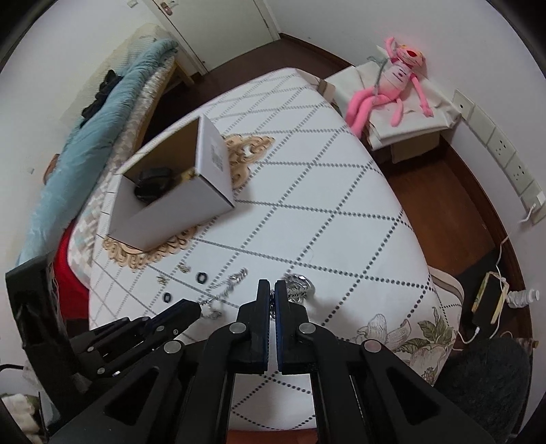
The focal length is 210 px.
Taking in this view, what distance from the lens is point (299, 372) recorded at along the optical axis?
67mm

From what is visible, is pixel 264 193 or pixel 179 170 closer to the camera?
pixel 264 193

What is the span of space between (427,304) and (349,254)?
0.089 metres

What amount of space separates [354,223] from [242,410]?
0.221 meters

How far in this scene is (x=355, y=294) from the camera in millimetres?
167

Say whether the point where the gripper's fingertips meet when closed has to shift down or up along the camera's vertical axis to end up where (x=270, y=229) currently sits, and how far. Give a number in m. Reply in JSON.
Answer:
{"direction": "up", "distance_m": 0.040}

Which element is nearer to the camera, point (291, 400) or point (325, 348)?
point (325, 348)

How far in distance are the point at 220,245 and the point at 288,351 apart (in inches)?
7.16

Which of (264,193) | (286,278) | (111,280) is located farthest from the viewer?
(111,280)

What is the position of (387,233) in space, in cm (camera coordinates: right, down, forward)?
(10.8, 0.1, 17.4)

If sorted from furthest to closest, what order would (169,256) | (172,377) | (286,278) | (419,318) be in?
(169,256) → (286,278) → (419,318) → (172,377)

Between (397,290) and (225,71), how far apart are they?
215.1 cm

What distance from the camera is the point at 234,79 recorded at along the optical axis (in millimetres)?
1357

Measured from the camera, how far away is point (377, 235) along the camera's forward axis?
17.8 centimetres

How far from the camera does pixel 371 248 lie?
0.176 meters

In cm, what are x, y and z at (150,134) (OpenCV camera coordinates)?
(-108.8, -87.7, 152.1)

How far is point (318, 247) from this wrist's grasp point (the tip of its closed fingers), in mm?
83

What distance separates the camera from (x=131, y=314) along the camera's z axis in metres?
0.255

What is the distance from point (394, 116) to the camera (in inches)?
19.18

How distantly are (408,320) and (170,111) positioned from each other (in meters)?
2.154

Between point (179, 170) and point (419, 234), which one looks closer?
point (179, 170)

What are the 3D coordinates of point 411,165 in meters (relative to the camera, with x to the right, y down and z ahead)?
(0.517, -0.248, 0.624)

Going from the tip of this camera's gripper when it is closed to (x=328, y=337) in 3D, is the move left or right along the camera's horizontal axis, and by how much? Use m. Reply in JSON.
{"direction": "right", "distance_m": 0.021}

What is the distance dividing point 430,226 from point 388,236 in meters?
0.546

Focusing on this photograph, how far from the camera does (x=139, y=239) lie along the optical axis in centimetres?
25.6

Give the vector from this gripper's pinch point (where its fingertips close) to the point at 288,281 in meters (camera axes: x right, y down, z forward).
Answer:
(0.015, 0.009, 0.065)

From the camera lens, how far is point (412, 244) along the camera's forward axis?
16.2cm
